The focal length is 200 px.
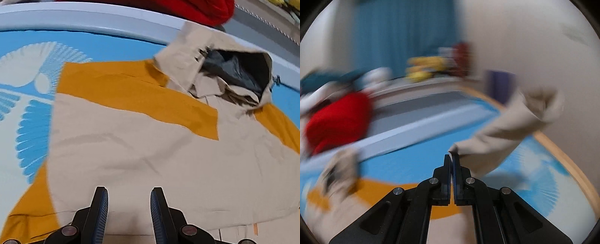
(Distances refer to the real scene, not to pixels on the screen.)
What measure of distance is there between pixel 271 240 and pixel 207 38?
39.3 centimetres

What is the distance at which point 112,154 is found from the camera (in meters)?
0.24

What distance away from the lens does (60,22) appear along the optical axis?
0.40 meters

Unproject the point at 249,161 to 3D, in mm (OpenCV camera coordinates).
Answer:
(168, 62, 300)

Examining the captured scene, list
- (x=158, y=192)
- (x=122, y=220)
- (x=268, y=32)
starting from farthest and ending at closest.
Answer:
(x=268, y=32) > (x=122, y=220) > (x=158, y=192)

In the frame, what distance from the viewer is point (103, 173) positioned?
224mm

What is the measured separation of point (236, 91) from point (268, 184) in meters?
0.19

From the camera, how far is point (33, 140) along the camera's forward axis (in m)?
0.25

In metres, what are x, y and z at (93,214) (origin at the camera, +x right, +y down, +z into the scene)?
(-0.027, 0.045, 0.086)

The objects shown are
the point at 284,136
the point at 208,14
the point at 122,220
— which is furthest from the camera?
the point at 208,14

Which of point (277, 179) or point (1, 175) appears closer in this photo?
point (1, 175)

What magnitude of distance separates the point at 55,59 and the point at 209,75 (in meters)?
0.31

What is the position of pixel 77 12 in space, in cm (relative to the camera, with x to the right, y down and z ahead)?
(-17.2, -28.0, 41.8)

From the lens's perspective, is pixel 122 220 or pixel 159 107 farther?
pixel 159 107

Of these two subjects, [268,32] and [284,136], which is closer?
[284,136]

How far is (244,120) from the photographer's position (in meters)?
0.35

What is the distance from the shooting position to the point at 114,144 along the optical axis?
24.9 centimetres

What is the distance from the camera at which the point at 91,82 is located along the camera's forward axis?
0.991 feet

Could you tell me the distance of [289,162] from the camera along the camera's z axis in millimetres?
328

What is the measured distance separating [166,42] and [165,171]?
329mm

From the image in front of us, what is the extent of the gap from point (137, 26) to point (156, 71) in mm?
189

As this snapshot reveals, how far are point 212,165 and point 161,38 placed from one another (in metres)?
0.33

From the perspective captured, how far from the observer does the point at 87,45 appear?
392mm
